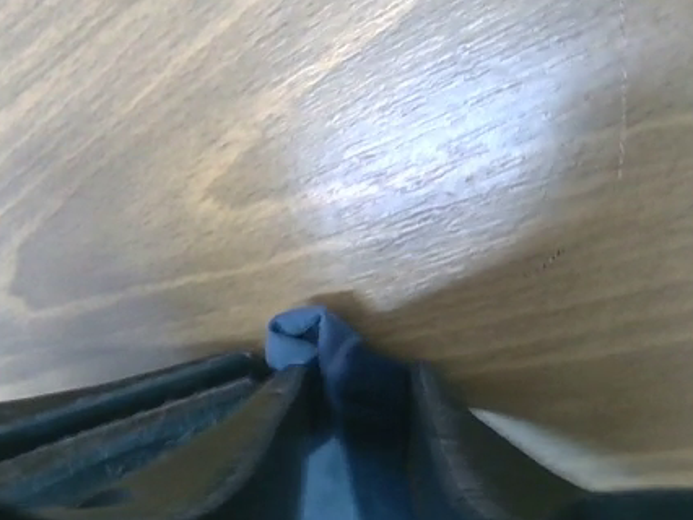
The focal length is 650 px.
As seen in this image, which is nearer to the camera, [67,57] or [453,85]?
[453,85]

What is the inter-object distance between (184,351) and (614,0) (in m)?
0.143

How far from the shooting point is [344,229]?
146mm

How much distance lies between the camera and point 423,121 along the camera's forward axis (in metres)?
0.127

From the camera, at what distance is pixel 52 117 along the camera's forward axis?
0.185 meters

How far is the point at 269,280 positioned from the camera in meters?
0.163

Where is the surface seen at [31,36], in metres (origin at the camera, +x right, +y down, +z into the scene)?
(-0.084, -0.060, 0.178)

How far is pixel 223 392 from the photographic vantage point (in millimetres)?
152

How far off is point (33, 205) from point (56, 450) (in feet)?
0.295

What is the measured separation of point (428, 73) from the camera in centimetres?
12.4

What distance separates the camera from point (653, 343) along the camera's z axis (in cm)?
11.7

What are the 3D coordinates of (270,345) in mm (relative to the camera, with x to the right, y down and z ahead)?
(-18, 21, 157)

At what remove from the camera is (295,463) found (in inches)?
4.60

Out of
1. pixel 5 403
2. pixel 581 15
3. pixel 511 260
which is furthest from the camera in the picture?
pixel 5 403

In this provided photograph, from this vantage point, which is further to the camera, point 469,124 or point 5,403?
point 5,403

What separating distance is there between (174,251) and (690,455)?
5.27 inches

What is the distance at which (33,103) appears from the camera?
0.187 m

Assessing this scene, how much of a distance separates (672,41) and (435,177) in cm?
4.8

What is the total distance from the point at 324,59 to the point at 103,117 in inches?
2.82

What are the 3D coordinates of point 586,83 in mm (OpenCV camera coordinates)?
(41, -30, 109)

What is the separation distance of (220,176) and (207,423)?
0.195 feet

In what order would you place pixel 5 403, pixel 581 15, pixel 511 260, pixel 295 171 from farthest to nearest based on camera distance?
pixel 5 403 > pixel 295 171 > pixel 511 260 > pixel 581 15

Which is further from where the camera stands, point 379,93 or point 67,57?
point 67,57
